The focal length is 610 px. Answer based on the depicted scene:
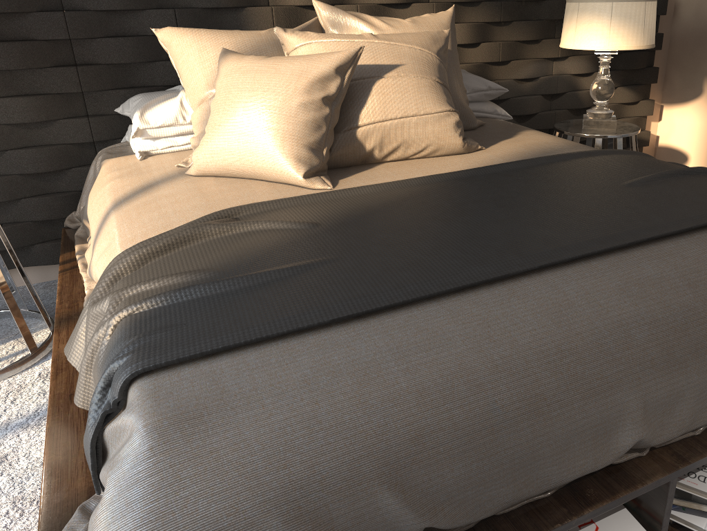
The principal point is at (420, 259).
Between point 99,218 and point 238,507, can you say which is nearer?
point 238,507

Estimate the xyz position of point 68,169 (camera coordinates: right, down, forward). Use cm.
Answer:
(-146, -37, 251)

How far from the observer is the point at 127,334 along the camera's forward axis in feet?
3.58

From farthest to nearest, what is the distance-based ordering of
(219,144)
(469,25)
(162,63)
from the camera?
(469,25) > (162,63) > (219,144)

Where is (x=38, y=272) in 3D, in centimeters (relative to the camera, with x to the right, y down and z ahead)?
(-167, 6, 265)

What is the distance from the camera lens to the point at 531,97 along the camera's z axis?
3425 millimetres

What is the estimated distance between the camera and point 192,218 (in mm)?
1597

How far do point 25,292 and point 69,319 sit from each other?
1.00 m

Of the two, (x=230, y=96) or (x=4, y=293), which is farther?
(x=4, y=293)

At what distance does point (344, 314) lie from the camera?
109cm

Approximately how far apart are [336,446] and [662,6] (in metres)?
3.63

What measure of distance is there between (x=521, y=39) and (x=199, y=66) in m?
1.85

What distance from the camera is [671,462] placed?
122 centimetres

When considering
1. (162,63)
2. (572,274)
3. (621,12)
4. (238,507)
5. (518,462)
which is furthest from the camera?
(621,12)

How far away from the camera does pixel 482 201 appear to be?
158 cm

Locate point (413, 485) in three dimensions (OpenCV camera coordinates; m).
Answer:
(-0.01, 0.35, 0.94)

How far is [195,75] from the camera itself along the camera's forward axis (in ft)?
6.80

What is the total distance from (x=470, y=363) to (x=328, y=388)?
246mm

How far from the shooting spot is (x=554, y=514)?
1.10 metres

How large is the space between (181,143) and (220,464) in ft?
5.40

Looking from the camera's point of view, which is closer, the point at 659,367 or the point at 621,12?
the point at 659,367

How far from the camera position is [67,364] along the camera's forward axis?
5.19ft

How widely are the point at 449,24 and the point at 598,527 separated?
195 centimetres
